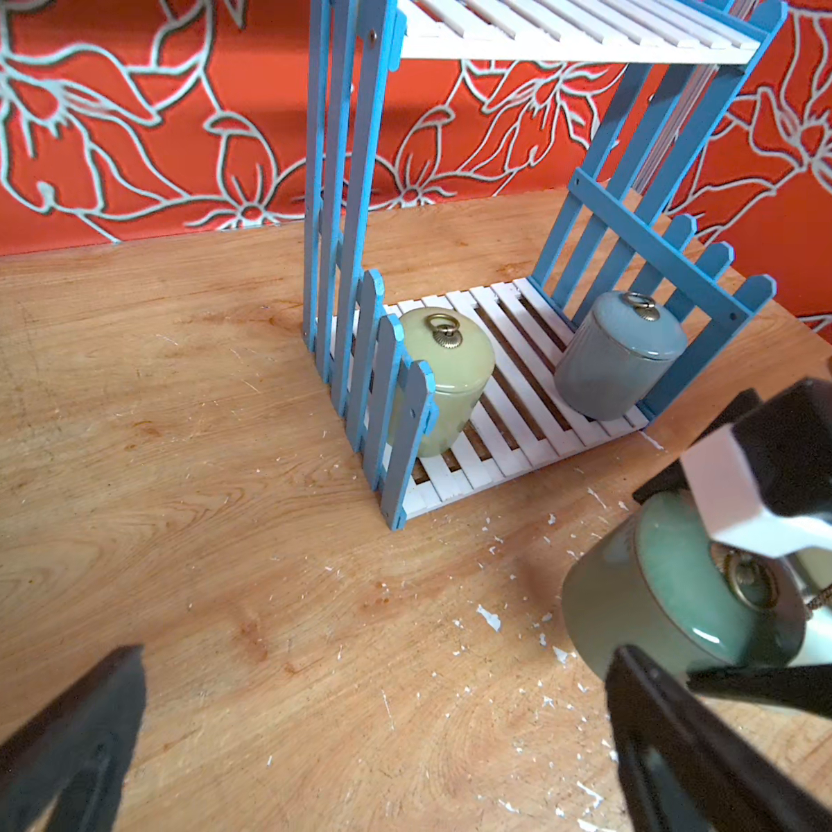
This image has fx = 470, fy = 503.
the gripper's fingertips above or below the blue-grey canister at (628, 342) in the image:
Below
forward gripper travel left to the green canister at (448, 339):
25.3 centimetres
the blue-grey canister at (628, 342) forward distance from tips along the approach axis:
29.8 centimetres
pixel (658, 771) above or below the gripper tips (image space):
Below
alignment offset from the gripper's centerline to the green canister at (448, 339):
Right: 5.5 centimetres, down: 2.4 centimetres
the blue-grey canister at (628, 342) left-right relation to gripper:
Right
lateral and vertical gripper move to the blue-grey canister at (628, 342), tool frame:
Right: 21.1 centimetres, down: 4.3 centimetres
